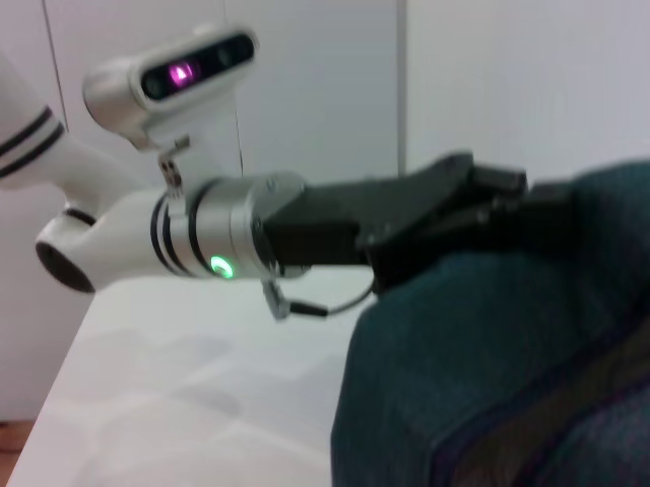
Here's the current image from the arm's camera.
Not the pixel distance, the real one: how far is the point at [349, 166] from the point at [285, 26]?
[a] 0.56 m
[b] 1.92 m
[c] 0.30 m
[d] 1.03 m
Answer:
c
The point at [536, 296] or the point at [232, 216], which one's closer?
[a] the point at [232, 216]
[b] the point at [536, 296]
Answer:
b
Is distance camera to the point at [78, 219] smaller than 0.9 m?
[a] No
[b] Yes
Answer:
b
Looking at this photo, what's the depth of the point at [250, 153]?
[a] 1.26 m
[b] 2.71 m
[c] 1.85 m
[d] 0.85 m
Answer:
a
Tell me which of the point at [414, 192] and the point at [285, 26] sits nearer to the lens.
[a] the point at [285, 26]
[b] the point at [414, 192]
Answer:
b
So how far away from us is the point at [349, 166] in this picture?
[a] 0.71 m
[b] 4.19 m
[c] 1.28 m
[d] 2.32 m
Answer:
c
Estimate the true distance between the point at [232, 216] and the point at [536, 296].
[a] 0.17 m
[b] 0.28 m
[c] 0.44 m
Answer:
a
